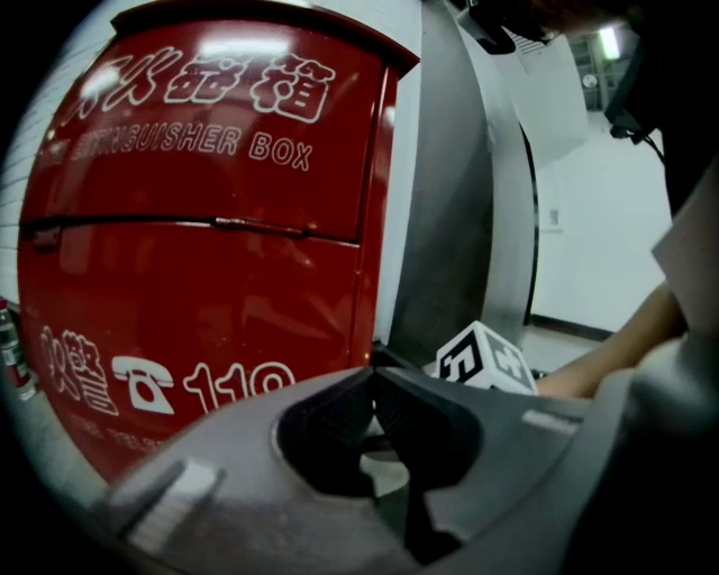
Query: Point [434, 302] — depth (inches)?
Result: 12.3 in
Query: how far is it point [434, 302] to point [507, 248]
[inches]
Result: 6.4 in
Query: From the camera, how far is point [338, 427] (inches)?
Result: 2.7 in
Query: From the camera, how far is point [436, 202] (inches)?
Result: 12.7 in
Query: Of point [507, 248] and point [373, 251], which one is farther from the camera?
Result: Point [507, 248]
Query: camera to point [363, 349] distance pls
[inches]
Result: 4.8 in
